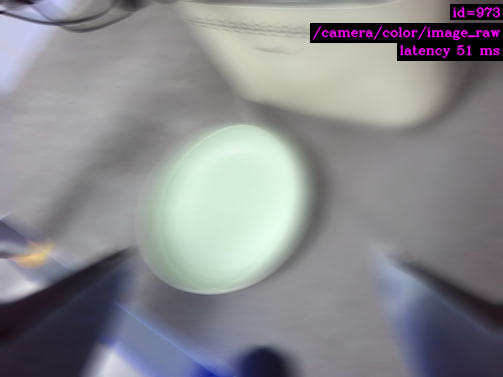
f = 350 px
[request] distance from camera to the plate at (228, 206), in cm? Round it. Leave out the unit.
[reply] 41
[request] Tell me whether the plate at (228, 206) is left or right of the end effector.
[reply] left
